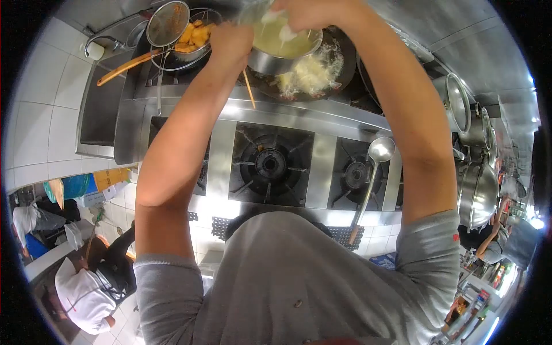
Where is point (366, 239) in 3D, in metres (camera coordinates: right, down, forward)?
(0.995, 0.767, 1.663)

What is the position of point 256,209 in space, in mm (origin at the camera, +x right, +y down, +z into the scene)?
(-80, 158, 697)

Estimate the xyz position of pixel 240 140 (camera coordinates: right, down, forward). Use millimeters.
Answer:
(-133, -111, 650)

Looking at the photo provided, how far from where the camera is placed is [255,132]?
2.140 ft

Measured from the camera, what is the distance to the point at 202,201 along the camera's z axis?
56.17 inches

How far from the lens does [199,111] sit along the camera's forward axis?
0.211 metres

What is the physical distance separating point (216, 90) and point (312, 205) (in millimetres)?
588

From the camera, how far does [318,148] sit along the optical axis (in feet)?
2.255

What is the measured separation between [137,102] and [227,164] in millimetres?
514

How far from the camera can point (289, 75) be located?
475mm

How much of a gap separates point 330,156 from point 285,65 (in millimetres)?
424

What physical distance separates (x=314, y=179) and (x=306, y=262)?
18.93 inches

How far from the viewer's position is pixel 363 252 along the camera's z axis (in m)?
1.693

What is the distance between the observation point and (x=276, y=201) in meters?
0.686

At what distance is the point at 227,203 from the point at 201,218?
291mm

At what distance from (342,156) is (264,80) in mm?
439

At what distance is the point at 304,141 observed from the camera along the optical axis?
2.216 ft

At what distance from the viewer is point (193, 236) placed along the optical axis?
1494 millimetres
